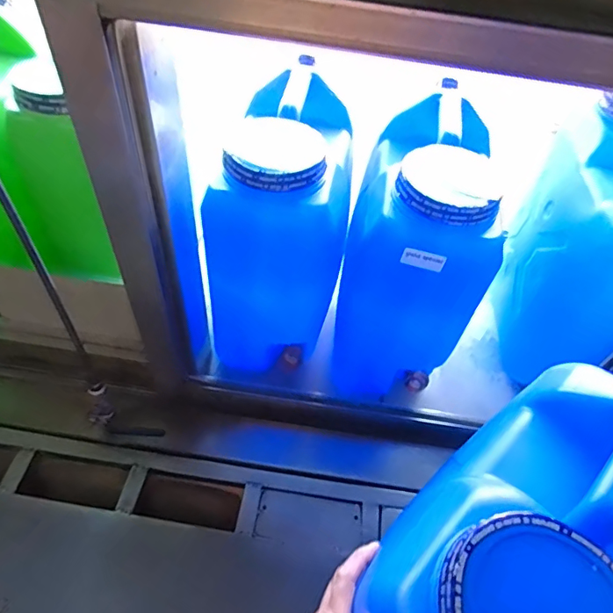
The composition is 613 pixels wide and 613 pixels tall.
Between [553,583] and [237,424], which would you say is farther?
[237,424]

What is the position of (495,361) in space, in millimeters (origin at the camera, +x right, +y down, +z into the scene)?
(366, 106, 952)

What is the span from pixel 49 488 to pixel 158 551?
0.213 m

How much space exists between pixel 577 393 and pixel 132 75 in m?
0.469

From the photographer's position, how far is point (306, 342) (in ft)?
2.794

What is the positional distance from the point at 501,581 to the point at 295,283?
460mm

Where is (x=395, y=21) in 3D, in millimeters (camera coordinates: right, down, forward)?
(58, -187, 323)

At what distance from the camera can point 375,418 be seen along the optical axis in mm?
812

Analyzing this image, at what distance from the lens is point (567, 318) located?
771mm

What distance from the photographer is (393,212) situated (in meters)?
0.580

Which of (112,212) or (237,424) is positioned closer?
(112,212)

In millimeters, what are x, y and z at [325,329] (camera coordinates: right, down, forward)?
(35, 43, 913)

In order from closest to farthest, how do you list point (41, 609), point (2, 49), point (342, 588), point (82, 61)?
1. point (82, 61)
2. point (342, 588)
3. point (41, 609)
4. point (2, 49)

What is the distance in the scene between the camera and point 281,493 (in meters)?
0.739

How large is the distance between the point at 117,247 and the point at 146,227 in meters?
0.059

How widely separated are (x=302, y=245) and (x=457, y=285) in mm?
202

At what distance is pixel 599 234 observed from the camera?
0.682m

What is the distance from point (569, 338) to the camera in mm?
781

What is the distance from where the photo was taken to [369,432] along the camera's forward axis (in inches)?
32.30

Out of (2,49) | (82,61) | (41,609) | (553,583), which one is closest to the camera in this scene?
(553,583)

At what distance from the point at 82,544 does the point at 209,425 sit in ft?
0.851

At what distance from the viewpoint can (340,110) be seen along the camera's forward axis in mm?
737

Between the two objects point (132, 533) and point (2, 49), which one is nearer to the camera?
point (132, 533)
